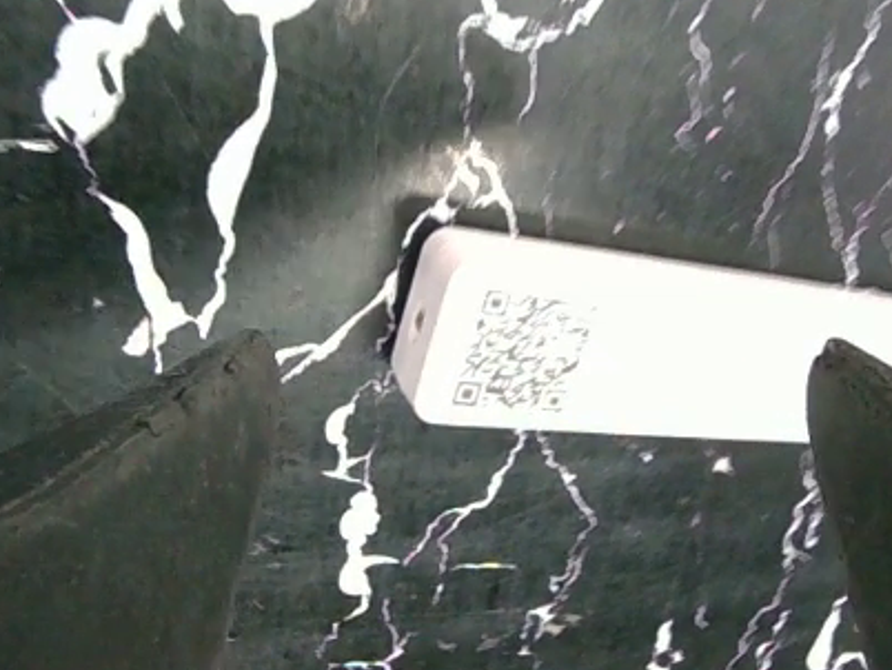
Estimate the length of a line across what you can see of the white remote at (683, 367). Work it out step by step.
True size ~ 3.8 cm
Edges: (673, 435), (699, 264)
Size in pixels = sqrt((699 - 673)**2 + (435 - 264)**2) = 173 px
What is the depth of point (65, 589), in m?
0.088
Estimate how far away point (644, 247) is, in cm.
21.8
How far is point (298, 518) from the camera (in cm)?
20.8
